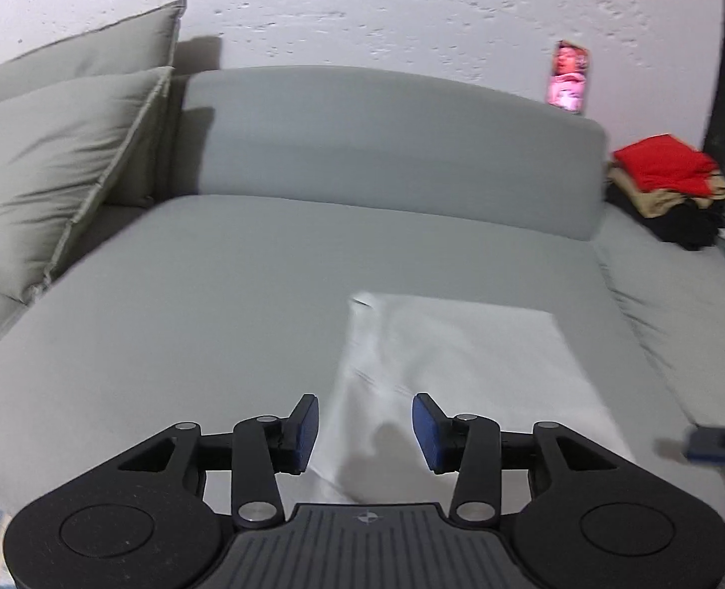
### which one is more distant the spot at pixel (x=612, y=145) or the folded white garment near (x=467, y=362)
the spot at pixel (x=612, y=145)

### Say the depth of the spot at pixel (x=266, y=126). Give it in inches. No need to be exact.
~26 inches

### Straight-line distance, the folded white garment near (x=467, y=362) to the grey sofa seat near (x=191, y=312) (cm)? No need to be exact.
~28 centimeters

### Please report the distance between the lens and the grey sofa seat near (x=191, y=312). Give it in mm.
~362 millimeters

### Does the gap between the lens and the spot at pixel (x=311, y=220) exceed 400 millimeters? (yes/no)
yes

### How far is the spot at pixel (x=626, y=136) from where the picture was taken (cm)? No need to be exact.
~66 centimeters

